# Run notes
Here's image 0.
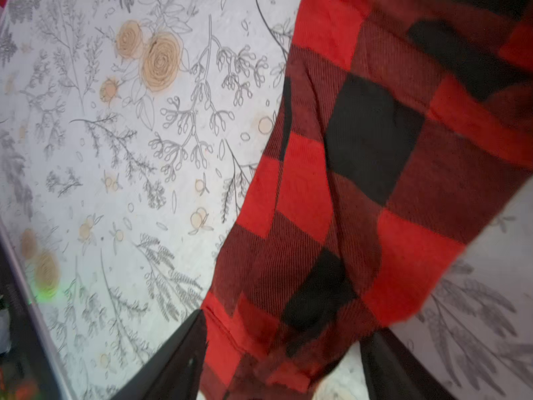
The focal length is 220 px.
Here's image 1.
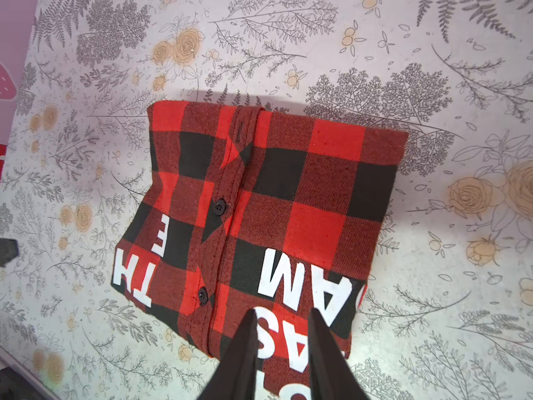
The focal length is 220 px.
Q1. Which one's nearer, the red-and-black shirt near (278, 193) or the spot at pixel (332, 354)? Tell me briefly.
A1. The spot at pixel (332, 354) is closer to the camera.

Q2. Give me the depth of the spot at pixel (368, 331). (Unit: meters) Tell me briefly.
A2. The depth is 0.186 metres.

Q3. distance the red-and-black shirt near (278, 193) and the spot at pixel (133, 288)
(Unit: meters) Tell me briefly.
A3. roughly 0.173 metres

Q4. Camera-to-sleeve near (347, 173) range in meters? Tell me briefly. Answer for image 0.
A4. The depth is 0.098 metres.

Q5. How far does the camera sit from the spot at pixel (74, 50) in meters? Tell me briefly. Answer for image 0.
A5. Depth: 0.205 metres.

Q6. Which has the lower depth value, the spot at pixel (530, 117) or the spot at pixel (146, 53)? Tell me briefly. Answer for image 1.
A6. That would be the spot at pixel (530, 117).

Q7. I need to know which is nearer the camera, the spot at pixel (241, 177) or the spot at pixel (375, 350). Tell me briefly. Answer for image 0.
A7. The spot at pixel (375, 350) is nearer the lens.

